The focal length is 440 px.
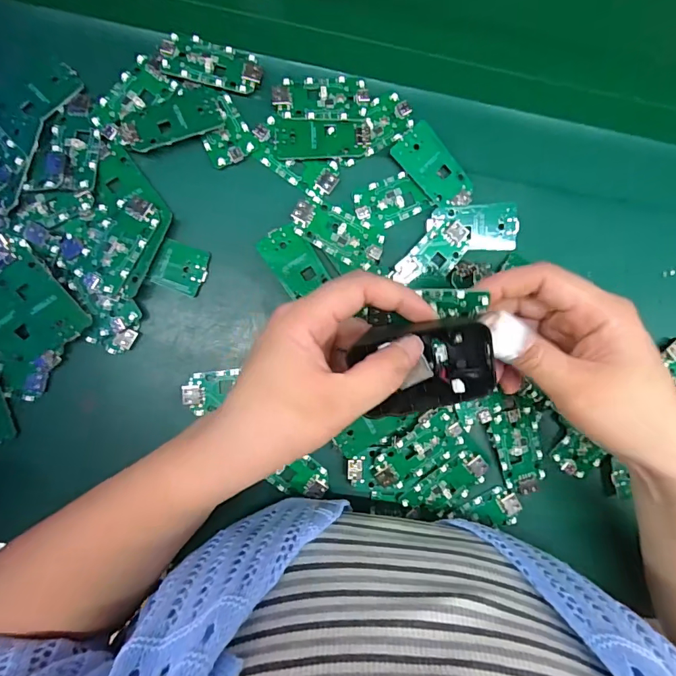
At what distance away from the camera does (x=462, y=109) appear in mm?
316

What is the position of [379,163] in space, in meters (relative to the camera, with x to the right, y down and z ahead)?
(0.028, -0.121, 0.301)

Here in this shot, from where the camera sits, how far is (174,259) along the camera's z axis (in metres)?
0.285

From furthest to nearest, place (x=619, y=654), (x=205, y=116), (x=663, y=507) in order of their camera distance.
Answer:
(x=205, y=116)
(x=663, y=507)
(x=619, y=654)

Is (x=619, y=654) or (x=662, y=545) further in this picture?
(x=662, y=545)

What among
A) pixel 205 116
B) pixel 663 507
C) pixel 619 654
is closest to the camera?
pixel 619 654

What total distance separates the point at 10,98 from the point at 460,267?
1.023 feet

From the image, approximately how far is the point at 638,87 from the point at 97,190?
0.442 metres

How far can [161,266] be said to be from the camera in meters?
0.283

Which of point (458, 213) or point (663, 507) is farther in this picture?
point (458, 213)

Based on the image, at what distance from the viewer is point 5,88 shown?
27.7 cm

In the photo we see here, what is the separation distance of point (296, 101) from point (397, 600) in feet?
0.987

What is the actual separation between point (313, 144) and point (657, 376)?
23.7 cm

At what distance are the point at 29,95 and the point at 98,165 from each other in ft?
0.202

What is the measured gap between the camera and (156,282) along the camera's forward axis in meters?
0.281

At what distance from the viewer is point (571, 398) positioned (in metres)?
0.213

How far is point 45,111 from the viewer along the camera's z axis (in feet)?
0.908

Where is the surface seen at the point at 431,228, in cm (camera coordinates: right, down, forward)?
(6.4, -7.5, 29.9)

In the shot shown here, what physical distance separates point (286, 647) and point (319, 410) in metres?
0.096

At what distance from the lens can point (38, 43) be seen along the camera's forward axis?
0.920 ft

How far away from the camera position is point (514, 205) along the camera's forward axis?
0.302 m

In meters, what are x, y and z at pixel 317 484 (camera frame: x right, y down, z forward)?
(-0.014, 0.099, 0.295)

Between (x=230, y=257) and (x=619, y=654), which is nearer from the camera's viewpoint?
(x=619, y=654)
